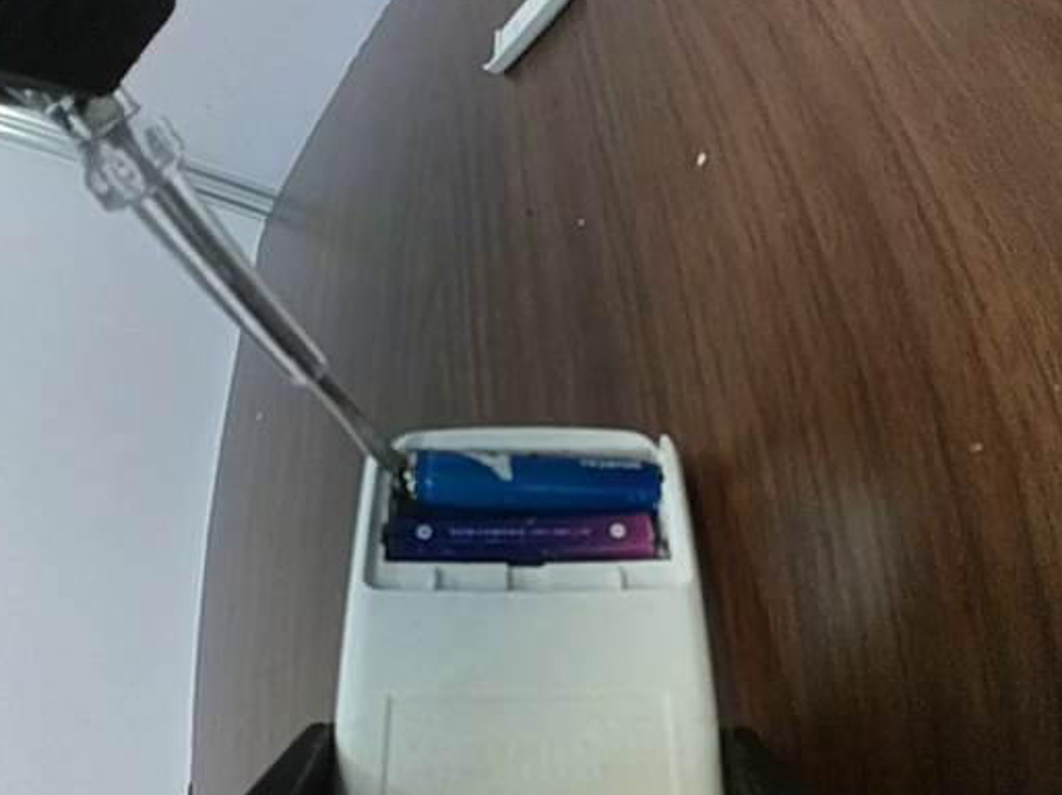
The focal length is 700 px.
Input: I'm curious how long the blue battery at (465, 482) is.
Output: 41 mm
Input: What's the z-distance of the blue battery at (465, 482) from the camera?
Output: 110 mm
